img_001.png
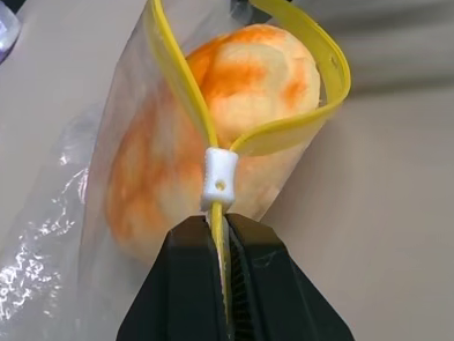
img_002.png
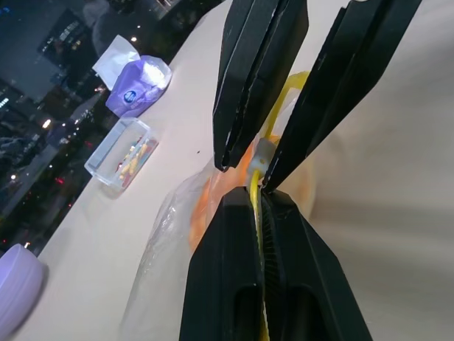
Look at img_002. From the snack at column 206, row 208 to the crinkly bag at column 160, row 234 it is 4 in.
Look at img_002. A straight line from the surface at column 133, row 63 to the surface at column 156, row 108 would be 4 in long.
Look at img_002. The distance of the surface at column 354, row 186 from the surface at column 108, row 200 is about 14 in.
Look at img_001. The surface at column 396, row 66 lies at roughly 7 in from the camera.
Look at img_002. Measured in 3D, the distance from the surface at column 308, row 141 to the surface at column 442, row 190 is 4 in.
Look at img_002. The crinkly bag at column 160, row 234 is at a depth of 10 in.
